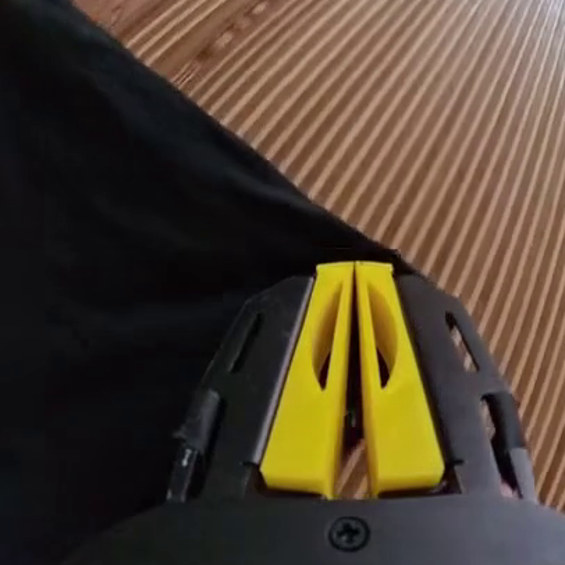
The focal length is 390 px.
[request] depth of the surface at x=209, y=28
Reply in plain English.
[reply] In this image, the depth of the surface at x=209, y=28 is roughly 23.6 cm.
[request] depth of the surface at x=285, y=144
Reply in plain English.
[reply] In this image, the depth of the surface at x=285, y=144 is roughly 22.3 cm.
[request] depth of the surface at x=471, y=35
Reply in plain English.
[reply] In this image, the depth of the surface at x=471, y=35 is roughly 25.5 cm.
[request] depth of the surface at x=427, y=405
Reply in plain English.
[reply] In this image, the depth of the surface at x=427, y=405 is roughly 7.3 cm.
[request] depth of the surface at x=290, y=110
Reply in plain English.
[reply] In this image, the depth of the surface at x=290, y=110 is roughly 22.8 cm.
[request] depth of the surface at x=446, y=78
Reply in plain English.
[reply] In this image, the depth of the surface at x=446, y=78 is roughly 24.3 cm.
